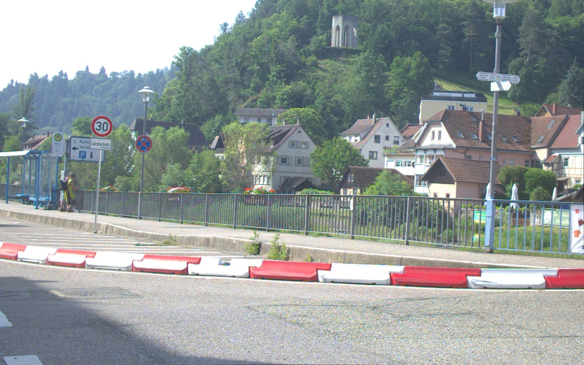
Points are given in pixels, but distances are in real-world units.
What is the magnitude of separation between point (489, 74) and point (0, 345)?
10731 mm

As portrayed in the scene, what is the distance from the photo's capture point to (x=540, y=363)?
7890mm

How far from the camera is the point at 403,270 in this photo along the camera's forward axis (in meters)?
13.9

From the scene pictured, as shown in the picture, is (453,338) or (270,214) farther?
(270,214)

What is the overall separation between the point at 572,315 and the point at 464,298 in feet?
5.75

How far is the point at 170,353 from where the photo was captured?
26.9ft

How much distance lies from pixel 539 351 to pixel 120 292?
570 centimetres

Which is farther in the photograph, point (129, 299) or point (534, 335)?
point (129, 299)

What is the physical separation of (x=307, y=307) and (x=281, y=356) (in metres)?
3.05

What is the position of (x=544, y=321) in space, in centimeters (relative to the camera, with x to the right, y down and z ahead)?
(251, 141, 1030)

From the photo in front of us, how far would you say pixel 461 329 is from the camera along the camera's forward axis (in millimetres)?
9705

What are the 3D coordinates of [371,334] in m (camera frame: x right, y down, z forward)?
(0.72, 1.37, 9.25)

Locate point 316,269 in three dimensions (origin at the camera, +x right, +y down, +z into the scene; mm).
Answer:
(356, 1234, 14254)

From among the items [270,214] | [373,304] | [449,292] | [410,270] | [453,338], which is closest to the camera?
[453,338]

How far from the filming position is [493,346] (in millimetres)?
8733

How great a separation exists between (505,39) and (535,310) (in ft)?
22.6

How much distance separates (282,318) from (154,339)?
1780 mm

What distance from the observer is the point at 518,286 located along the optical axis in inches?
535

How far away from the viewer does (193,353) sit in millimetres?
8244

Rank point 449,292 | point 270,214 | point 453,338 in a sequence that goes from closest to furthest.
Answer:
point 453,338
point 449,292
point 270,214

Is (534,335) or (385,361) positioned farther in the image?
(534,335)

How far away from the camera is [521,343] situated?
893cm

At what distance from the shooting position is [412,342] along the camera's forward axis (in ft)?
28.9
